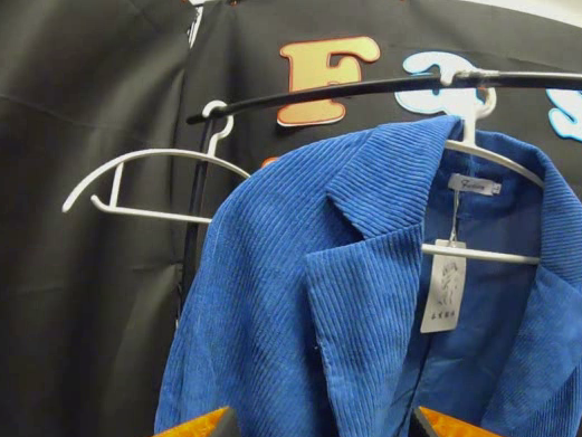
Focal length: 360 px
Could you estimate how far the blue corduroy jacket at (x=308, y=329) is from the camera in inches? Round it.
9 inches
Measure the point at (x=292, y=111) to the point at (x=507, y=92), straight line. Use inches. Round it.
22 inches
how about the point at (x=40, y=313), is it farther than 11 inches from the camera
Yes
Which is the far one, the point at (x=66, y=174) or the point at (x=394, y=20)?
The point at (x=394, y=20)
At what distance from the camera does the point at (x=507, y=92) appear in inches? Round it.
29 inches
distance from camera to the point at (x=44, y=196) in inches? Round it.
24 inches
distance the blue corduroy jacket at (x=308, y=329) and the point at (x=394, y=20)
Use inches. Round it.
40 inches
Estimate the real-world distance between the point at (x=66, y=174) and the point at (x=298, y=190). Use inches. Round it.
25 inches
